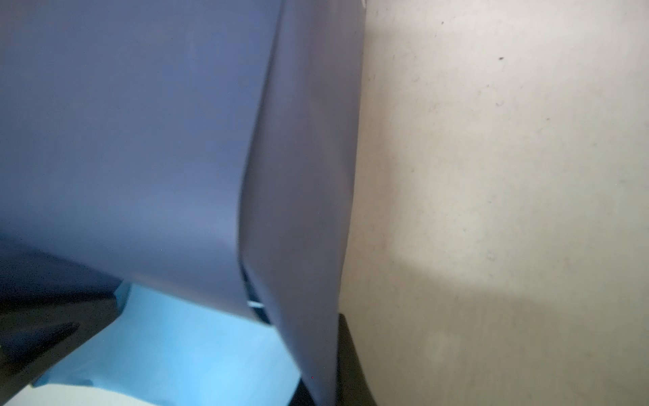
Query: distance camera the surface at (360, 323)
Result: Estimated at 98 mm.
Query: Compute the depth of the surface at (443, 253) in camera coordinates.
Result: I'd estimate 95 mm.
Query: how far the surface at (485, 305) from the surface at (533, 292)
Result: 17 mm or so.
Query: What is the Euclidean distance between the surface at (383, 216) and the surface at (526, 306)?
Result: ~60 mm
